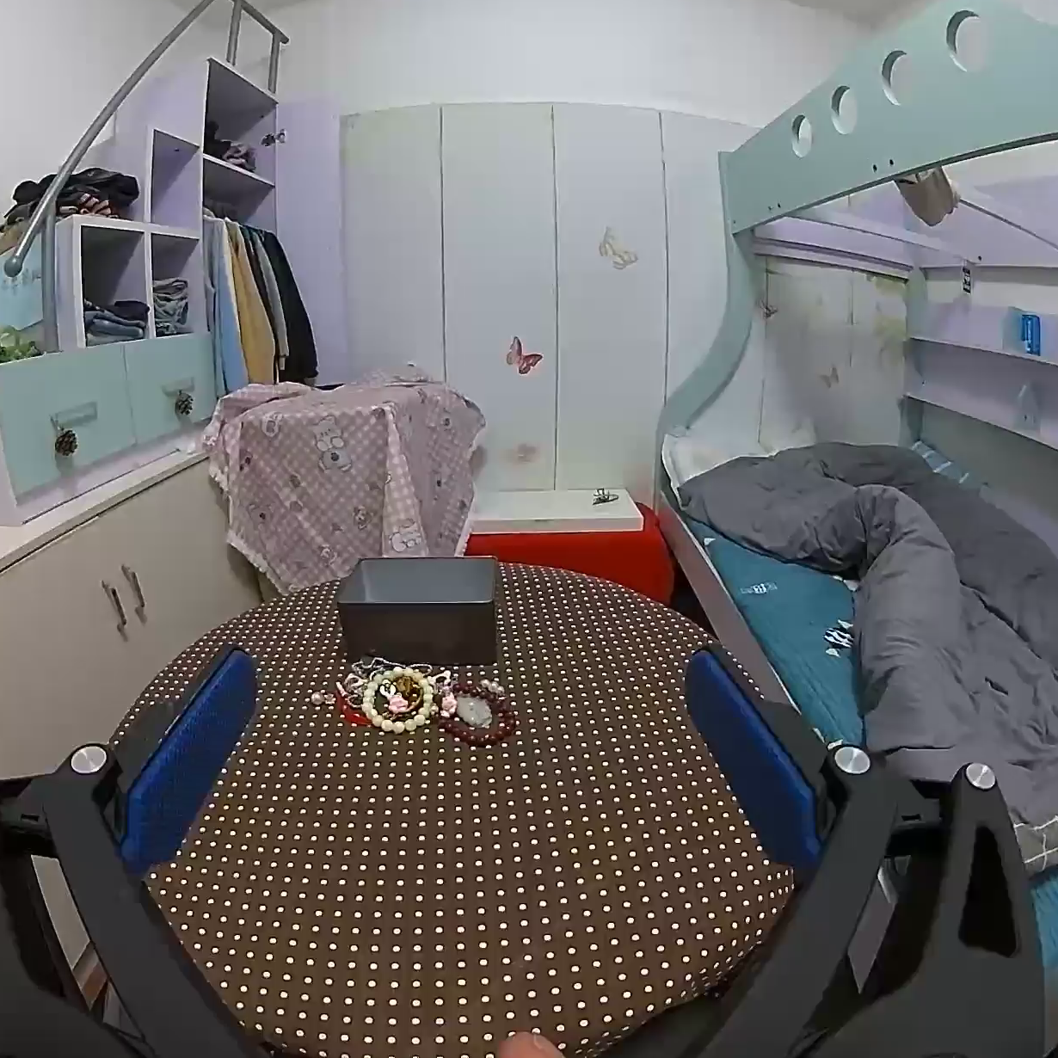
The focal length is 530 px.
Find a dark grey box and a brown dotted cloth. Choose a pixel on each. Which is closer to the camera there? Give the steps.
Dark grey box: pixel (402, 609), depth: about 45.3 cm
Brown dotted cloth: pixel (373, 893), depth: about 24.3 cm
Comparison: 24.3 < 45.3
Answer: brown dotted cloth
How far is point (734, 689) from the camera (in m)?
0.088
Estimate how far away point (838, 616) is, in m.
0.915
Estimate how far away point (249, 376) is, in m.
1.370
